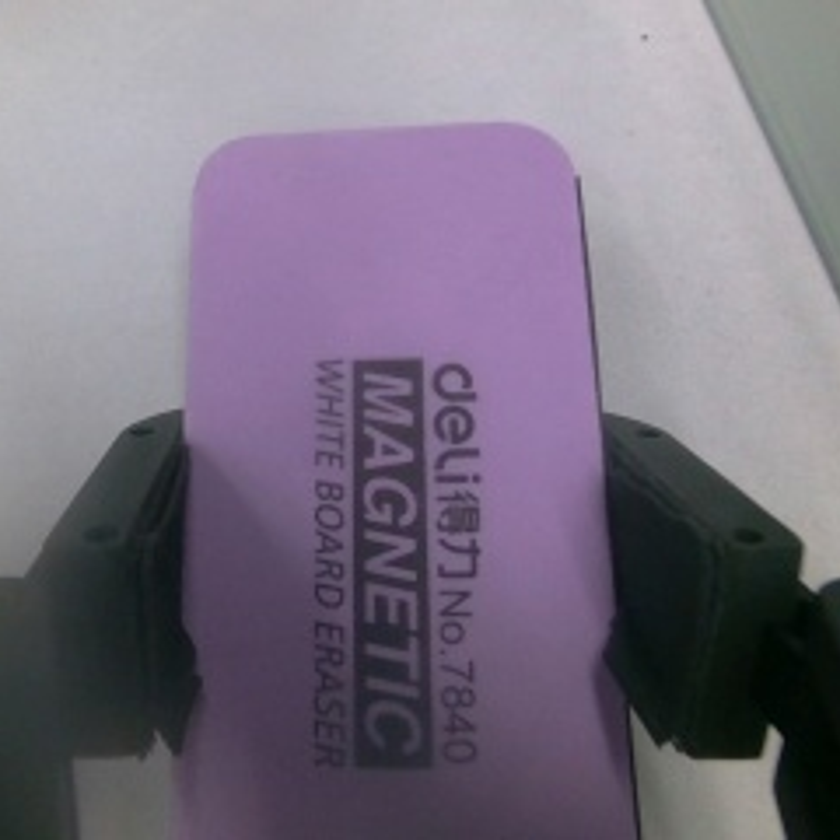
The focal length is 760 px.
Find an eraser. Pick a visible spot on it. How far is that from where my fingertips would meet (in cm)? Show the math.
Where the fingertips would meet: pixel (377, 463), depth ≈ 11.2 cm
Eraser: pixel (390, 351), depth ≈ 8.0 cm
Forward = object depth − fingertip depth = 8.0 − 11.2 = -3.2 cm
Right of the fingertips ≈ -0.1 cm
Down from the fingertips ≈ -1.4 cm
Distance = √(forward² + right² + down²) = √((-3.2)² + (-0.1)² + (-1.4)²) = 3.5 cm
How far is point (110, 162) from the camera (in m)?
0.135
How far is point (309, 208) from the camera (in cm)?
8.6
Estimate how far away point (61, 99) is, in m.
0.140
